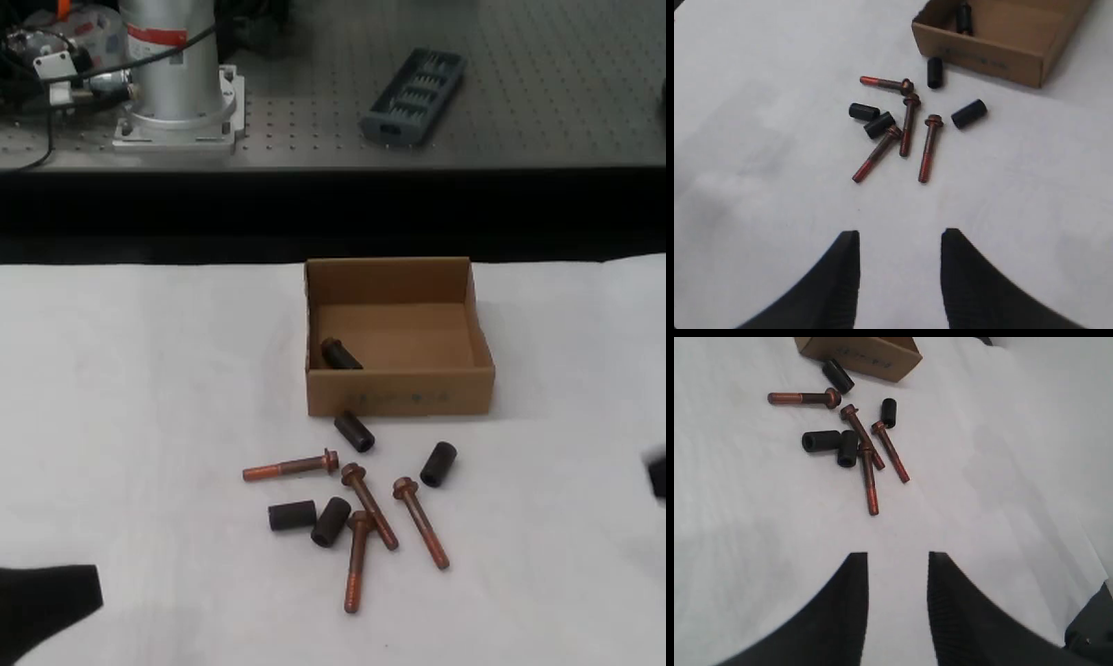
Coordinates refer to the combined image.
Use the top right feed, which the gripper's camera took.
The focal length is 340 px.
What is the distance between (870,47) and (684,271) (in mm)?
346

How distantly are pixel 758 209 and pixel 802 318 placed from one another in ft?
1.13

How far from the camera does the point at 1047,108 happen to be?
34.4 cm

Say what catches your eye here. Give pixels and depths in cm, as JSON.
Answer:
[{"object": "bolts", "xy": [928, 147], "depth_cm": 34.9}, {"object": "box", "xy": [996, 51], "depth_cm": 33.9}]

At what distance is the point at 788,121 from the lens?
433 millimetres

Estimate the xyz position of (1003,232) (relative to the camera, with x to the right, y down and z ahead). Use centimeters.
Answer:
(9.4, 7.3, 29.9)

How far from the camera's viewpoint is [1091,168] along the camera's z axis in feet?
1.00

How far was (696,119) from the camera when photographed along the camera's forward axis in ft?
1.59

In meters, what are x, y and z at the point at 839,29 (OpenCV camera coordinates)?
(-0.084, -0.177, 0.492)

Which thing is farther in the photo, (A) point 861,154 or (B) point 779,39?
(B) point 779,39

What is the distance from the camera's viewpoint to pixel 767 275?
1.111 feet

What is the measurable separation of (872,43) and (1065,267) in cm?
34.8

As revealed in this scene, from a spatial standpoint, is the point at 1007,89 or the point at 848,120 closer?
the point at 1007,89

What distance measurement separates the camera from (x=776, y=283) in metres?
0.33

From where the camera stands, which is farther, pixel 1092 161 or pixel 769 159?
pixel 769 159

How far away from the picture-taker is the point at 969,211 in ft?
1.04

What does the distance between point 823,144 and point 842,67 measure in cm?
11.8

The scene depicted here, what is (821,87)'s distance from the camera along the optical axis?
446 mm
